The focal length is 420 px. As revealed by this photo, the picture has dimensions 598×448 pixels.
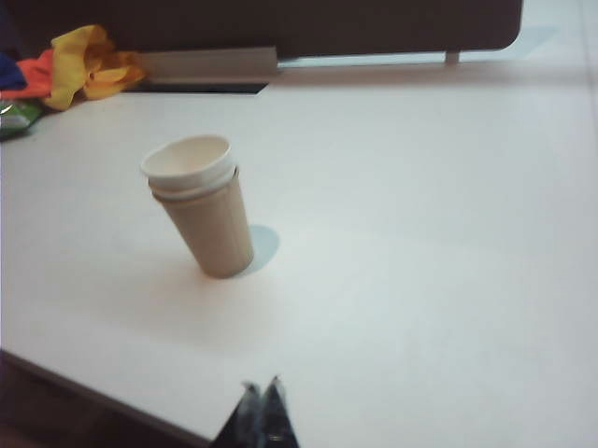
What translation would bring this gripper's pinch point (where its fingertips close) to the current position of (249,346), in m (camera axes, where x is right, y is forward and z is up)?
(-0.034, 0.231, -0.058)

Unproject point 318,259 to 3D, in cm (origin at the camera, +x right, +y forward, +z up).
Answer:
(1.3, 39.3, -3.4)

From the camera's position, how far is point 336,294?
354mm

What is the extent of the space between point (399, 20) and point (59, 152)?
0.61m

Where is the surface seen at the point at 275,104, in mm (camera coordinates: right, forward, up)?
(-50, 725, 202)

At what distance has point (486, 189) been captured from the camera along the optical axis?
435mm

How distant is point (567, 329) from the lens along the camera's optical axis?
29.2cm

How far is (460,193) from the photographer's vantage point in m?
0.44

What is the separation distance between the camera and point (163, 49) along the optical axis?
0.94 meters

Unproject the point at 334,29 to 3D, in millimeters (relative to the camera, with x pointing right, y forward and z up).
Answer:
(55, 768, 348)

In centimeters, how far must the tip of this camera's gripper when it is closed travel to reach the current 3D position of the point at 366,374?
21.1

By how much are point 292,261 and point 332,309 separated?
0.07 m

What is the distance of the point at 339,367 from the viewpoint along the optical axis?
29.8cm

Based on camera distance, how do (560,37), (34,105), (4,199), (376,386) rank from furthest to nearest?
(34,105), (560,37), (4,199), (376,386)

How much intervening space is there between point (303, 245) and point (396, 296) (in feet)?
0.36

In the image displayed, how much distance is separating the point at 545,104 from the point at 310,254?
396 mm

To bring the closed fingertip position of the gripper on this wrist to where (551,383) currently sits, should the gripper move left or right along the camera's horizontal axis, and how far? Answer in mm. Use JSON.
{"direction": "right", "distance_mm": 162}

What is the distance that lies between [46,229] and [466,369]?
0.49 m

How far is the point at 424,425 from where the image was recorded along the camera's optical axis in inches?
10.08

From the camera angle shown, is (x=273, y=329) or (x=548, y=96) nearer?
(x=273, y=329)

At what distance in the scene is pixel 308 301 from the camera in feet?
1.16

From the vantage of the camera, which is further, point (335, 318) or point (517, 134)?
point (517, 134)

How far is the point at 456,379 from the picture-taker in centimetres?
27.6

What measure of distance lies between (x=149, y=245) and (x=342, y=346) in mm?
251

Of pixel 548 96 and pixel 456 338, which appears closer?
pixel 456 338

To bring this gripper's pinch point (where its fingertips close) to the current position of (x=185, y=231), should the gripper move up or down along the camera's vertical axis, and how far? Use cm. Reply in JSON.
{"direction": "up", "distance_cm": 2.9}

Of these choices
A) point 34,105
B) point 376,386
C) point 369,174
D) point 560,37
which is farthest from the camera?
point 34,105
